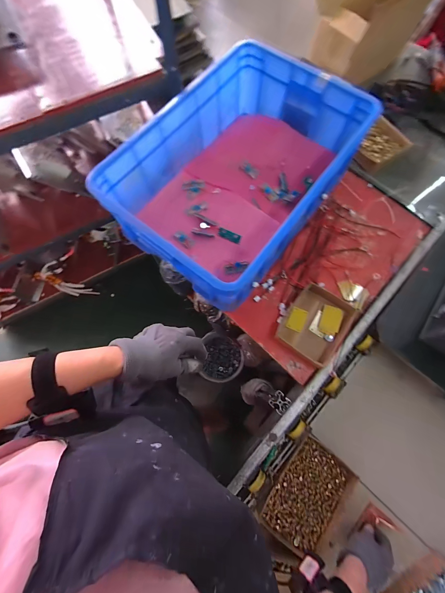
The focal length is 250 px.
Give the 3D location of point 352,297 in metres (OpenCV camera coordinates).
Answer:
(0.346, 0.003, 0.664)

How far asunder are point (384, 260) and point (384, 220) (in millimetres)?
150

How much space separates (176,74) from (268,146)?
12.39 inches

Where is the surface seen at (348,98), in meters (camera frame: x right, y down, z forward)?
(0.312, -0.490, 0.621)

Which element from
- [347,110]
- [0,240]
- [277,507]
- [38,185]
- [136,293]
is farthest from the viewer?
[136,293]

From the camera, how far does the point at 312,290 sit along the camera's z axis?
0.663 m

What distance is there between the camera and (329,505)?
0.586 meters

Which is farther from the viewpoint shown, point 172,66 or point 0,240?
point 0,240

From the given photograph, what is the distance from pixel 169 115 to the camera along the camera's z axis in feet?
2.018

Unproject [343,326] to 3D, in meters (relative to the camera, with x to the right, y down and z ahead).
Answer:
(0.300, 0.075, 0.621)

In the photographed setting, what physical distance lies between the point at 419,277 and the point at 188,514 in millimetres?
802

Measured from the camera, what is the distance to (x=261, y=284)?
2.211 feet

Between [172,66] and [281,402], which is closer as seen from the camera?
[281,402]

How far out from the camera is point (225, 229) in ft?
2.312

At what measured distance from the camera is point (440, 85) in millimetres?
846

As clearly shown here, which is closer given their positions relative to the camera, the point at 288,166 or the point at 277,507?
the point at 277,507

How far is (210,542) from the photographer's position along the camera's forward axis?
0.580 ft

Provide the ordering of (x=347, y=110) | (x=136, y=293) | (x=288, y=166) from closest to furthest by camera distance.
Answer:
(x=347, y=110)
(x=288, y=166)
(x=136, y=293)

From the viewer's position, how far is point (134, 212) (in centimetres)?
70.9

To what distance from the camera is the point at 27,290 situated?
1295 millimetres

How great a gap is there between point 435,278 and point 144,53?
133.7 cm

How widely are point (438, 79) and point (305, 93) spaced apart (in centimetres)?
53.9

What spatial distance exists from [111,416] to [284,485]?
0.478m
